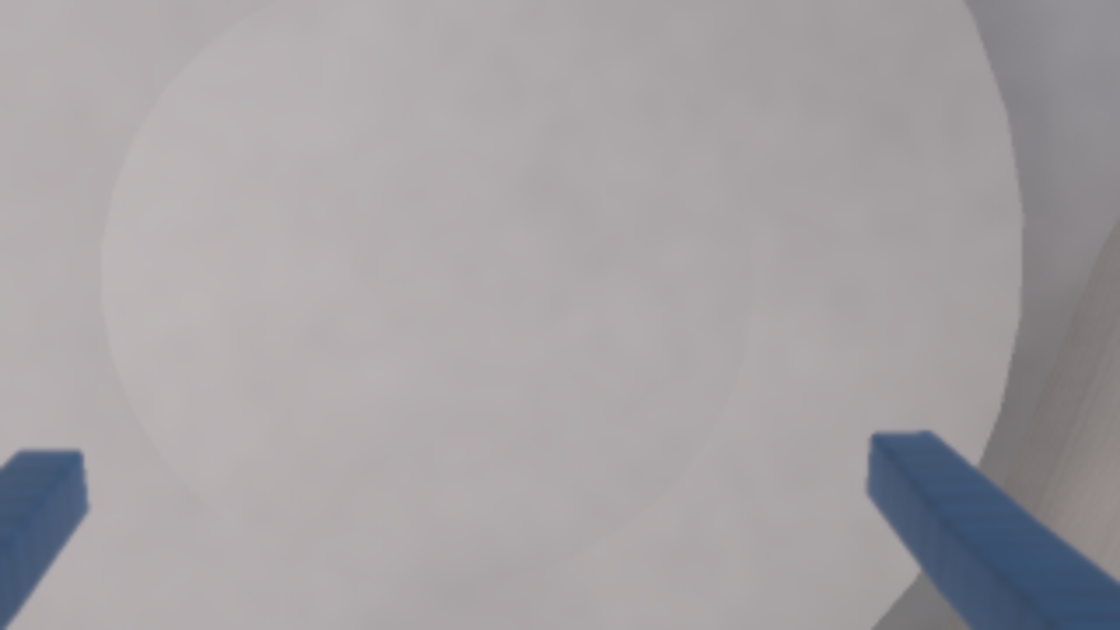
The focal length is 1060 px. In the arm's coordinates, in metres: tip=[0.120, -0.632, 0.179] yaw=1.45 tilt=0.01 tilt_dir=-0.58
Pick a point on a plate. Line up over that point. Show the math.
Plate: at (425, 236)
Going straight down, the gripper lands at: (477, 276)
Offset right in the image ≈ -0.011 m
Offset up in the image ≈ 0.008 m
Image right, in the arm's axes = (cos(yaw), sin(yaw)) = (cos(1.45), sin(1.45)) = (0.121, 0.993)
Image up, in the arm's axes = (-sin(yaw), cos(yaw)) = (-0.993, 0.121)
Move = offset right × image right + offset up × image up = -0.011 × (0.121, 0.993) + 0.008 × (-0.993, 0.121) = (-0.009, -0.010) m
Goal = tip + move = (0.120, -0.632) + (-0.009, -0.010) = (0.111, -0.642) m
Distance to move = √((-0.009)² + (-0.010)²) = 0.013 m
Lined up to begin with (within 0.02 m)? 0.013 < 0.02, so yes
